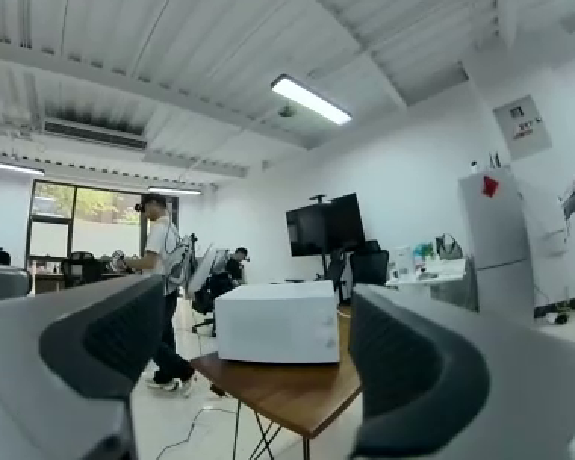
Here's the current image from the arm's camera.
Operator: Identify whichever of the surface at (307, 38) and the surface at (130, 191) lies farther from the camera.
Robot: surface at (130, 191)
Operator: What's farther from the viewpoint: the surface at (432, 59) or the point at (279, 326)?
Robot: surface at (432, 59)
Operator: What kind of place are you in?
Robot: I'm in a white-walled indoor workspace that looks like an office or lab.
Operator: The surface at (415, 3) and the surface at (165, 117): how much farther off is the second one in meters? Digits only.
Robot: 1.31
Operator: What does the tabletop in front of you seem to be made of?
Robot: Brown wood, by its look.
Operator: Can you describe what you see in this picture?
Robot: A white box sits on a table between two gripper jaws in a bright room, with a standing person, a seated person, a large screen and a fridge in the background.
